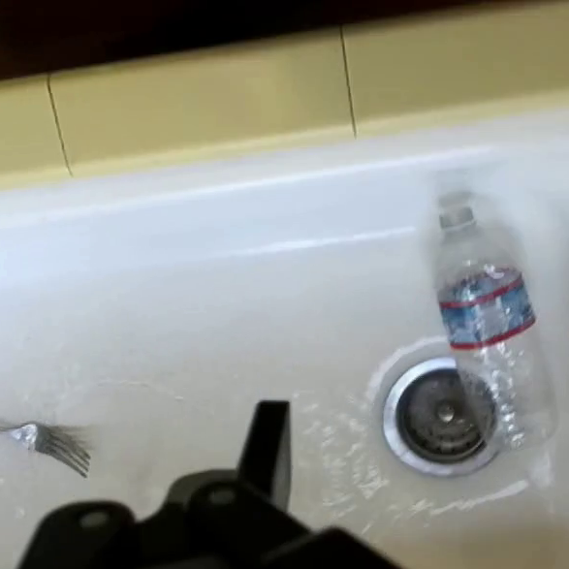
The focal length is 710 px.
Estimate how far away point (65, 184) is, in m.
0.40
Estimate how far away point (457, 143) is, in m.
0.40
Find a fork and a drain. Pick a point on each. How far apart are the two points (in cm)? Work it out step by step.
Fork: pixel (47, 439), depth ≈ 62.8 cm
Drain: pixel (435, 425), depth ≈ 61.5 cm
Gap in the image plane ≈ 34.1 cm
Depth gap = 62.8 − 61.5 = 1.3 cm
Distance = √(gap in the image plane² + depth gap²) = √(34.1² + 1.3²) = 34.1 cm
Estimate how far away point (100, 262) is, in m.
0.58
